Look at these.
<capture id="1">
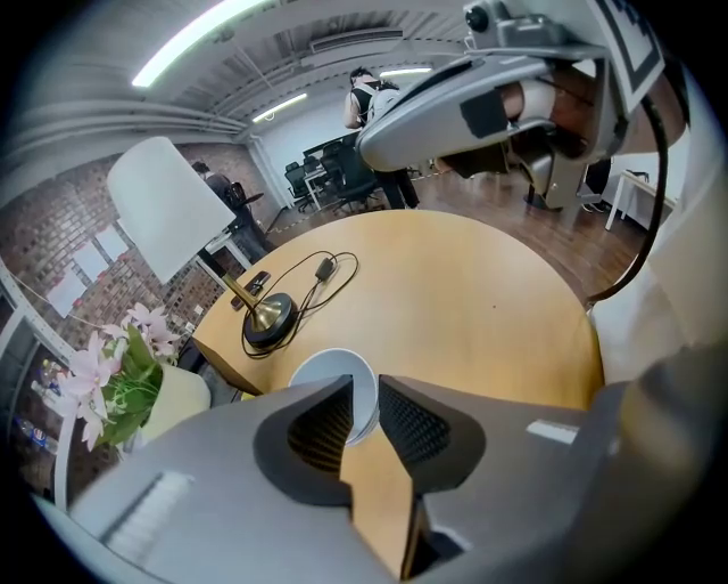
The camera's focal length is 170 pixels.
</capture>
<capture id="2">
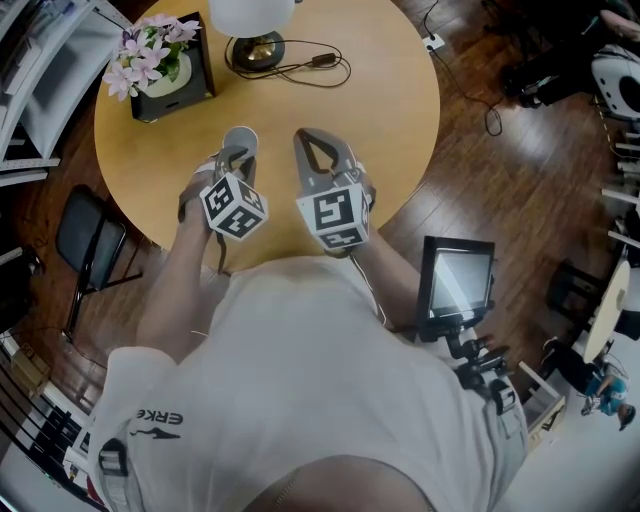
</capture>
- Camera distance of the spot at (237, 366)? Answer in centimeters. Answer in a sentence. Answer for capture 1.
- The distance from the camera to the spot at (237, 366) comes out to 29 cm.
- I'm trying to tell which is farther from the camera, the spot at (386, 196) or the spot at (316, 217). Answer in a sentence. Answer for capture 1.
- Of the spot at (386, 196) and the spot at (316, 217), the more distant from the viewpoint is the spot at (316, 217).
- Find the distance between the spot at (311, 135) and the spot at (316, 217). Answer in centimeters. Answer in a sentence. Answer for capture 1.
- Measured in 3D, the distance from the spot at (311, 135) to the spot at (316, 217) is 245 cm.
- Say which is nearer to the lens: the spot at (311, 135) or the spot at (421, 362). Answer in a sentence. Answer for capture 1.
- Out of the spot at (311, 135) and the spot at (421, 362), closest to the camera is the spot at (421, 362).
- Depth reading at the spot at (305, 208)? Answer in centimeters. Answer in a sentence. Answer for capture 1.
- The range from the camera to the spot at (305, 208) is 415 cm.
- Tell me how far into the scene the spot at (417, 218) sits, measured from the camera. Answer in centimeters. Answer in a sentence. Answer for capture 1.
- The depth at the spot at (417, 218) is 46 cm.
